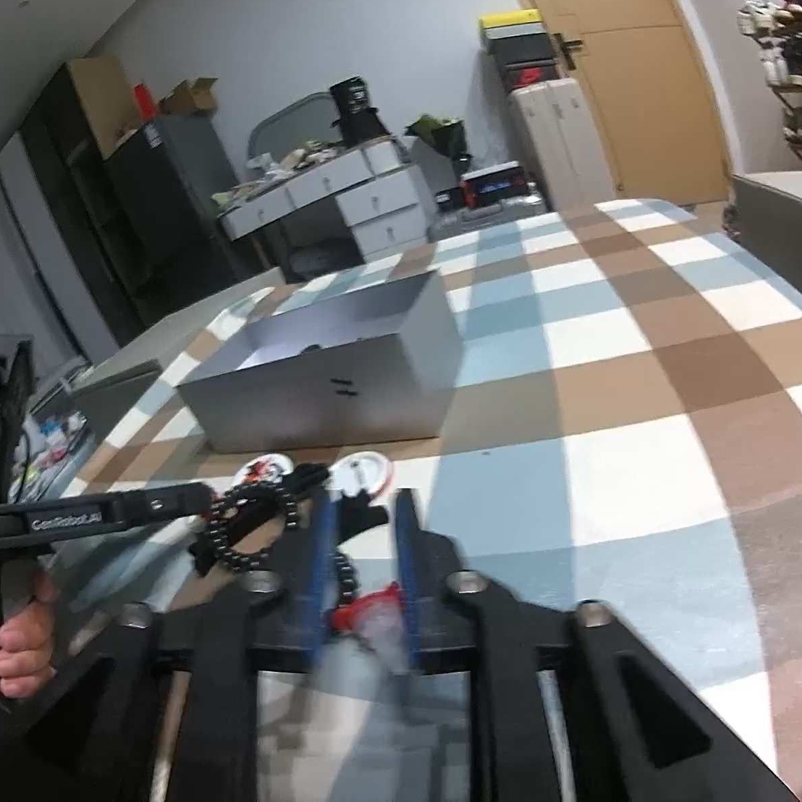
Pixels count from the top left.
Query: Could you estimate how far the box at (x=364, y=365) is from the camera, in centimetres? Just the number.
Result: 21.3
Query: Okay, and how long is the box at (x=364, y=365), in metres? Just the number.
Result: 0.194
